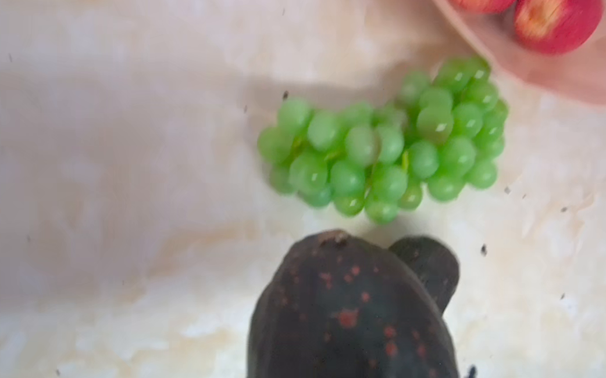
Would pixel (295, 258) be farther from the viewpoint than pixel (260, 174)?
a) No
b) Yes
a) No
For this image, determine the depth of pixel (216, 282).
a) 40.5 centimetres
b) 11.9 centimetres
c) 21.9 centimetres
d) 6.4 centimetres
c) 21.9 centimetres
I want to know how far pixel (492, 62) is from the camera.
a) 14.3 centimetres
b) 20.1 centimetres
b) 20.1 centimetres
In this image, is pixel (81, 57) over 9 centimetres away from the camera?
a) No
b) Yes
b) Yes
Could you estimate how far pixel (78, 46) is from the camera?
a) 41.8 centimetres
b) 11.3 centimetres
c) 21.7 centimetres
c) 21.7 centimetres
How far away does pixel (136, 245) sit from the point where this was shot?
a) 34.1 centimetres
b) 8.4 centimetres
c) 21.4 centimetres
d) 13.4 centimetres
c) 21.4 centimetres
